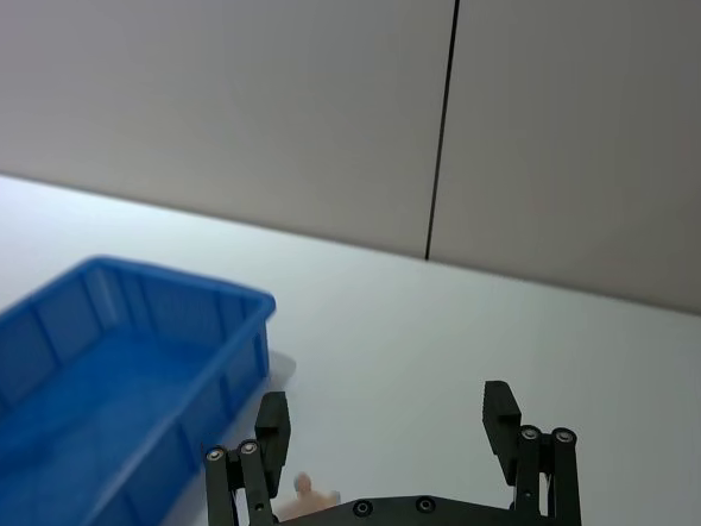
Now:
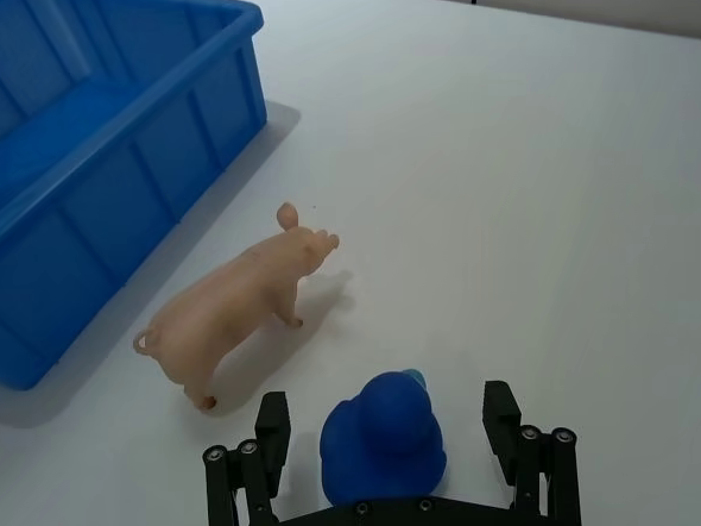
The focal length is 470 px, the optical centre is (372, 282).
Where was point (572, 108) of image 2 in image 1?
[509, 359]
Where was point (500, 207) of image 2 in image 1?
[462, 455]
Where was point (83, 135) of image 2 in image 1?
[111, 383]
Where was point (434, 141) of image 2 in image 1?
[405, 390]
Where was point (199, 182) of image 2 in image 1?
[215, 436]
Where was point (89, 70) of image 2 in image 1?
[118, 321]
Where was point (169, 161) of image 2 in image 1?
[199, 428]
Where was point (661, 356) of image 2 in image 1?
out of view
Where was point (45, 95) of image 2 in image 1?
[80, 346]
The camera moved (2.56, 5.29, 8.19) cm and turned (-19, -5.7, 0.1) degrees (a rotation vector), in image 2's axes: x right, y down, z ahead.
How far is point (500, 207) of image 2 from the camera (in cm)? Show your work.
In image 1: (462, 455)
Lens distortion: small
Corrected for the turn = (462, 455) rotated by (19, 5.7, -0.1) degrees = (505, 294)
Parallax in y = 294 − 207 = 87 px
Pixels from centre = 294 − 282 = 12 px
Depth = (focal length × move down − pixels from centre × move ahead) ÷ parallax = (470 × 5.29 − 12 × 8.19) ÷ 87 = (2486.3 − 98.28) ÷ 87 = 2388.02 ÷ 87 = 27.4 cm
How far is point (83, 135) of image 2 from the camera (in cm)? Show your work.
In image 1: (111, 383)
Lens distortion: small
Corrected for the turn = (111, 383) rotated by (19, 5.7, -0.1) degrees = (173, 225)
Parallax in x = 173 − 83 = 90 px
Pixels from centre = 173 − 372 = -199 px
Depth = (focal length × move right − pixels from centre × move ahead) ÷ parallax = (470 × 2.56 − (-199) × 8.19) ÷ 90 = (1203.2 − (-1629.81)) ÷ 90 = 2833.01 ÷ 90 = 31.5 cm
